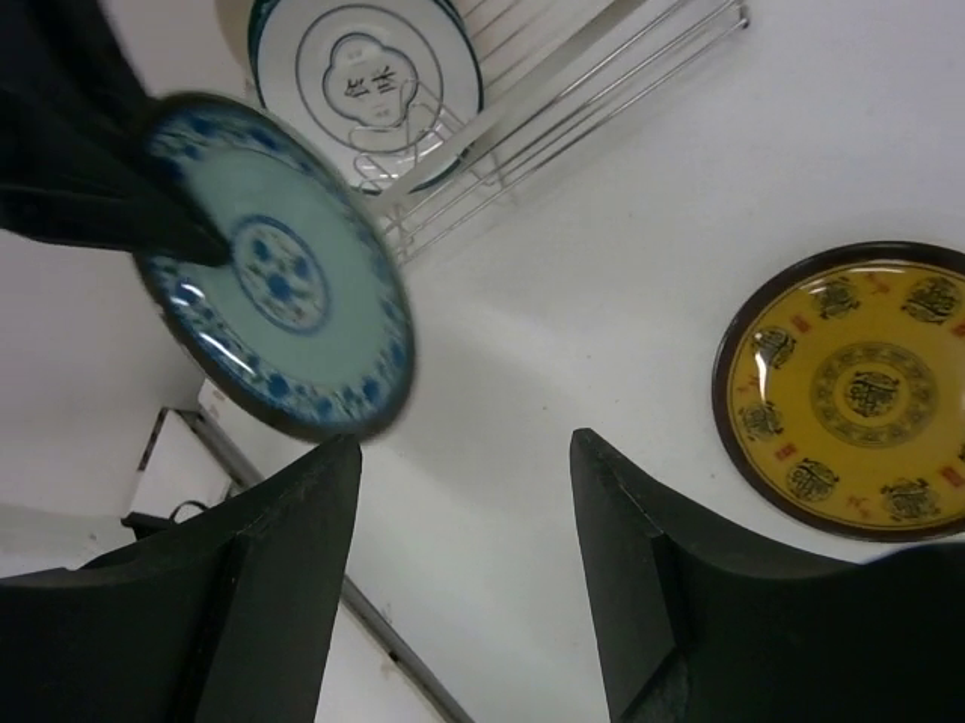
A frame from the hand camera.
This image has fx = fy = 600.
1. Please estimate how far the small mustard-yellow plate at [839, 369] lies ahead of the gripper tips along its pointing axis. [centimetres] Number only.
11.6
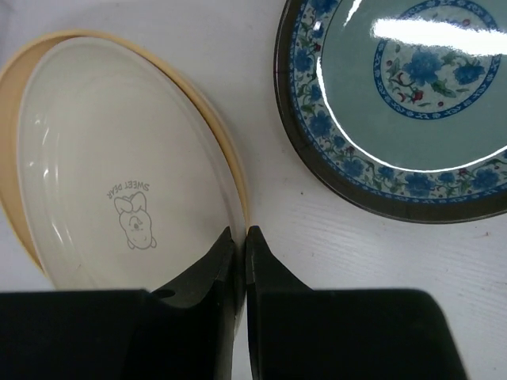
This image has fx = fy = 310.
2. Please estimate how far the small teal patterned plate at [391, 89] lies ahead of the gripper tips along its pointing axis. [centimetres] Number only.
5.7
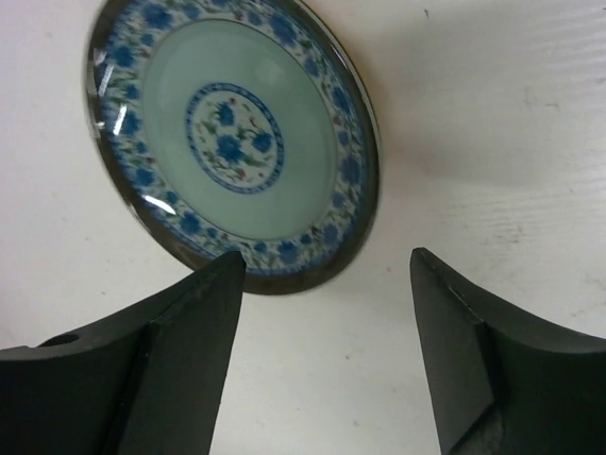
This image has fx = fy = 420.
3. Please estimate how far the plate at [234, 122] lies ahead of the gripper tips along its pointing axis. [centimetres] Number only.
6.8
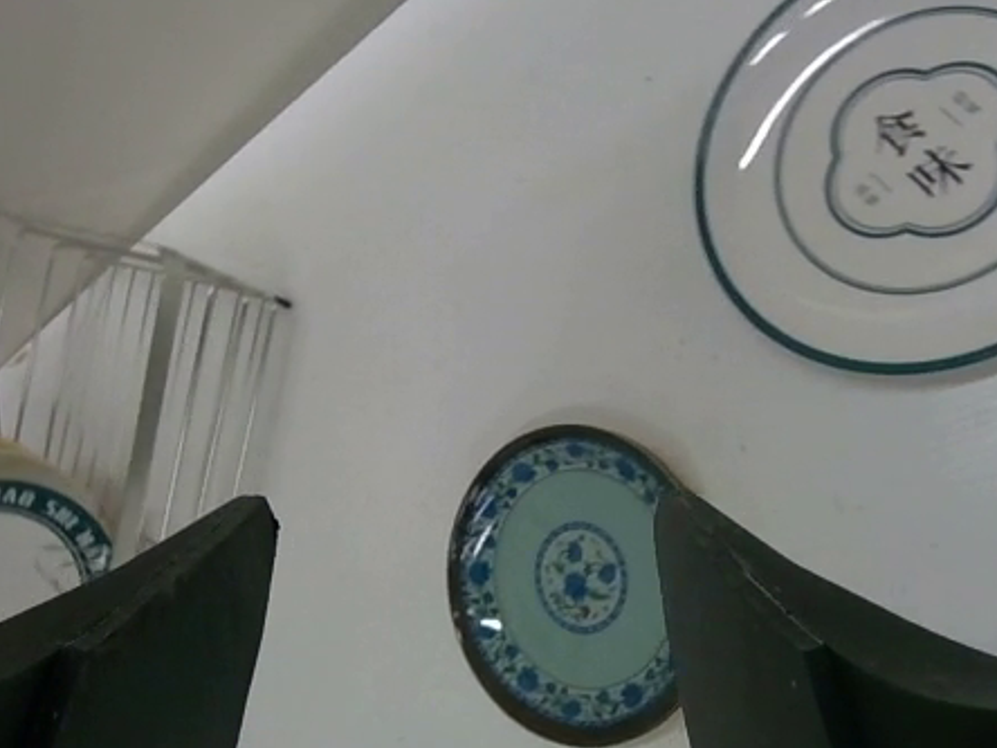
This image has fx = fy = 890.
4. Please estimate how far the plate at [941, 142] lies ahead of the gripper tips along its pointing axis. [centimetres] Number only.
22.3
